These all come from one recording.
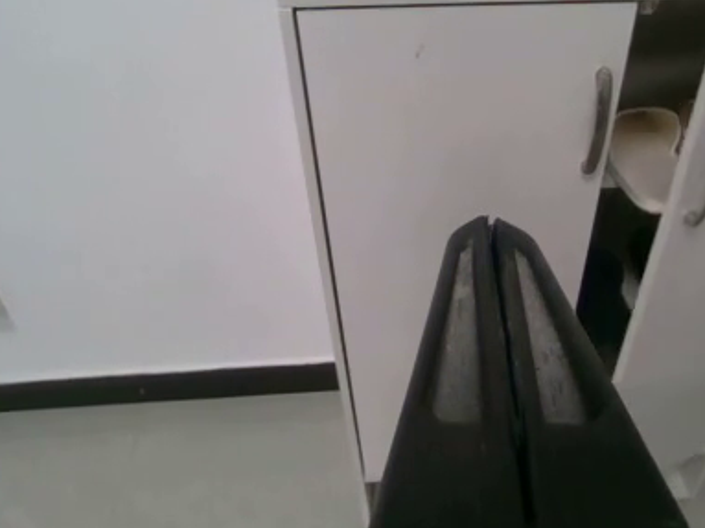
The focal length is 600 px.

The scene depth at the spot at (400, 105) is 44 centimeters.
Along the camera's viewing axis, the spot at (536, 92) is 43 centimeters out.
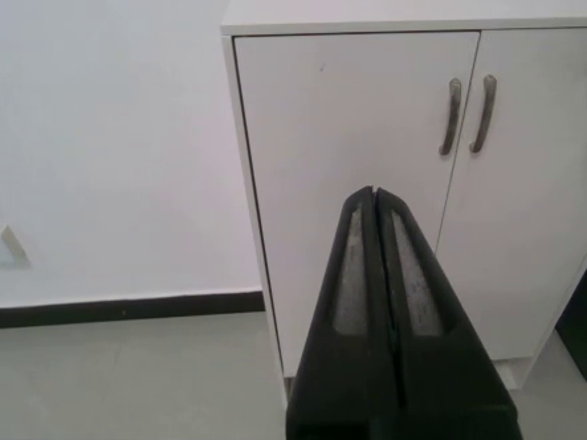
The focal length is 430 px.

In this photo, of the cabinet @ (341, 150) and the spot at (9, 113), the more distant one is the spot at (9, 113).
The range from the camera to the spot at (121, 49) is 68 centimeters.
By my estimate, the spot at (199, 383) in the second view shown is 93 centimeters from the camera.
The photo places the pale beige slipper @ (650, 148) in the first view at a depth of 56 centimeters.
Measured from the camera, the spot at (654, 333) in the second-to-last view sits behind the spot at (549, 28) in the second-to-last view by 12 centimeters.
